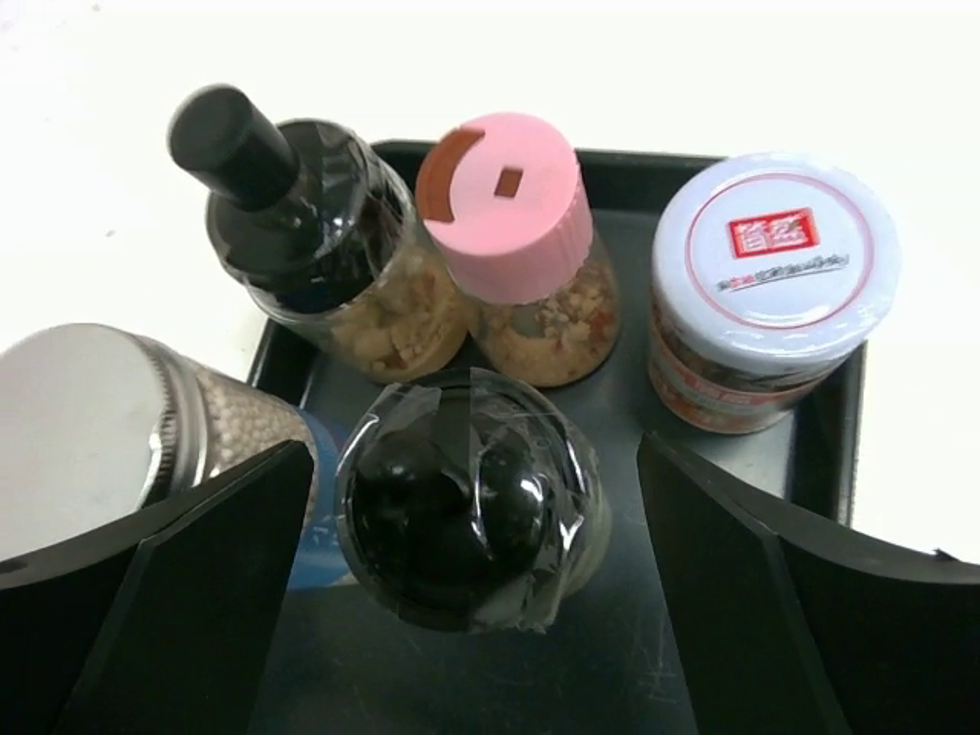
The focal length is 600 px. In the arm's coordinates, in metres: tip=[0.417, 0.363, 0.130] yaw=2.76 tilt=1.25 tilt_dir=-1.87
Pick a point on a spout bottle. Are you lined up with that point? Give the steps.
Spout bottle: pixel (307, 230)
Where the gripper would land if lowered straight down: (472, 450)
Error right in the picture ≈ -0.046 m
Error up in the picture ≈ 0.064 m
Picture right, in the arm's axes = (cos(yaw), sin(yaw)) = (cos(2.76), sin(2.76)) = (-0.928, 0.372)
Picture up, in the arm's axes = (-sin(yaw), cos(yaw)) = (-0.372, -0.928)
Move = error right × picture right + error up × picture up = -0.046 × (-0.928, 0.372) + 0.064 × (-0.372, -0.928) = (0.019, -0.077) m
New position = tip + move = (0.417, 0.363) + (0.019, -0.077) = (0.436, 0.286) m
Distance to move = √(0.019² + (-0.077)²) = 0.079 m
Lined up (within 0.02 m)? 0.079 ≥ 0.02, so no
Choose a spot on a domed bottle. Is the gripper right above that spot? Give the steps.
Domed bottle: pixel (467, 506)
Where the gripper would land if lowered straight down: (472, 450)
Error right in the picture ≈ 0.003 m
Error up in the picture ≈ -0.016 m
Picture right, in the arm's axes = (cos(yaw), sin(yaw)) = (cos(2.76), sin(2.76)) = (-0.928, 0.372)
Picture up, in the arm's axes = (-sin(yaw), cos(yaw)) = (-0.372, -0.928)
Move = error right × picture right + error up × picture up = 0.003 × (-0.928, 0.372) + (-0.016) × (-0.372, -0.928) = (0.003, 0.016) m
New position = tip + move = (0.417, 0.363) + (0.003, 0.016) = (0.420, 0.379) m
Distance to move = √(0.003² + 0.016²) = 0.016 m
Lined up (within 0.02 m)? 0.016 < 0.02, so yes
